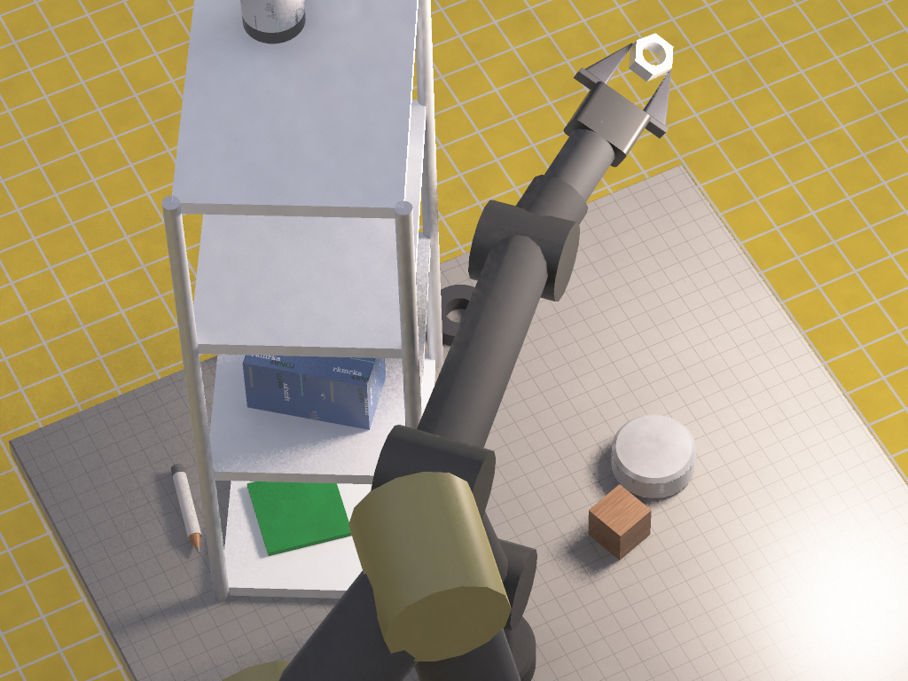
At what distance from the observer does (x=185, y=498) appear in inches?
144.87

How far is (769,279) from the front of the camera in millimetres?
4798

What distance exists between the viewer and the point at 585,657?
3576mm

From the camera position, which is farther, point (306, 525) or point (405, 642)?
point (306, 525)

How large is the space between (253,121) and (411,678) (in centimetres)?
66.7

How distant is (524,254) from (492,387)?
232 millimetres

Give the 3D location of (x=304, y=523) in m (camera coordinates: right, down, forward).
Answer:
(-0.150, 0.184, 3.650)

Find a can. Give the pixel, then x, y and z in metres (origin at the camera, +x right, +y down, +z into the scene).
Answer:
[653, 456], at (0.201, 0.117, 3.674)

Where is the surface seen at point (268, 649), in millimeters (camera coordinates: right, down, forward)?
(-183, 305, 3588)

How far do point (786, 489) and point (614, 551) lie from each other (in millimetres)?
194

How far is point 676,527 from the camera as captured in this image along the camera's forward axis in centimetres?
366.5

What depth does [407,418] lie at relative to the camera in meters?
3.356

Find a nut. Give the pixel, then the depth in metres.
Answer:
(645, 67), 3.575 metres

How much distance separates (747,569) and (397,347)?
1.778 ft

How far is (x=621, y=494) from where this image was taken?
3.637 m

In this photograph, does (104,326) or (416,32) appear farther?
(104,326)

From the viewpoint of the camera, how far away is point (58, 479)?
3713mm

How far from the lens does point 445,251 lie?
483.6 cm

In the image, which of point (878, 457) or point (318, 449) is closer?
point (318, 449)
